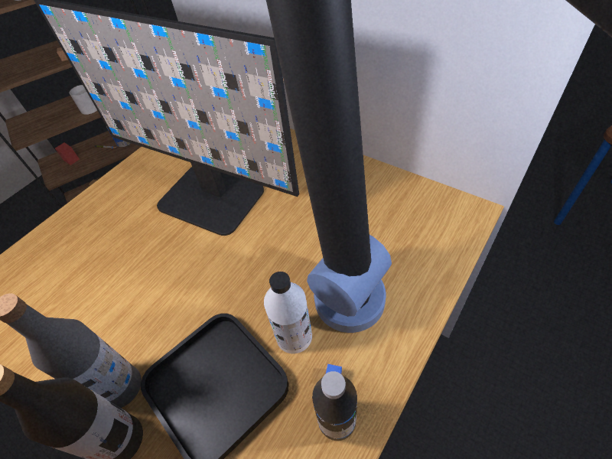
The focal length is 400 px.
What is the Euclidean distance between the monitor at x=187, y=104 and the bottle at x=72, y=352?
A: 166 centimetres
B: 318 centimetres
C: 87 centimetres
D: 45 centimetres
D
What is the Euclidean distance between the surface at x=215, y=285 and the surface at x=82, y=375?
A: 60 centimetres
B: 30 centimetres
B
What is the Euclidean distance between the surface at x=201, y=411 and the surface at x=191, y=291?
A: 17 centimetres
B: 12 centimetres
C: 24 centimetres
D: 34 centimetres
C
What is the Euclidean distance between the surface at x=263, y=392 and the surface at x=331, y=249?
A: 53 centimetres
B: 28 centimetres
B
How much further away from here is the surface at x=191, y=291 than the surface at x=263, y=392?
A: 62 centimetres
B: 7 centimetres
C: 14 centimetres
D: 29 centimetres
C
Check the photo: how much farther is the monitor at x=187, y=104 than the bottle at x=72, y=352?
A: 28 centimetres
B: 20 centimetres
B
